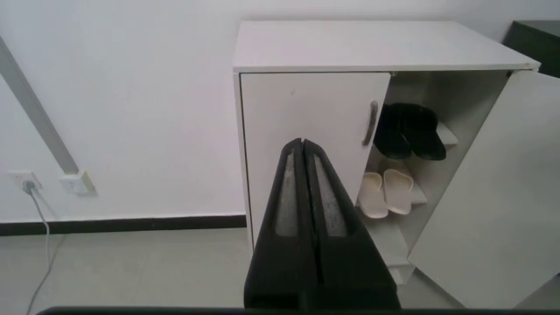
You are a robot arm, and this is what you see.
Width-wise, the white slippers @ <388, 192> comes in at 7.3 centimetres.
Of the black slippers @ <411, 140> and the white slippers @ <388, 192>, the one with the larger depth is the white slippers.
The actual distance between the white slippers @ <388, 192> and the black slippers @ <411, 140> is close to 18.9 centimetres.
